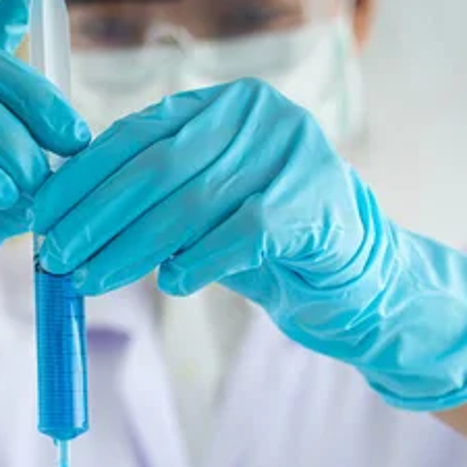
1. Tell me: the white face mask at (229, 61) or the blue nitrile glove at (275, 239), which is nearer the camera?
blue nitrile glove
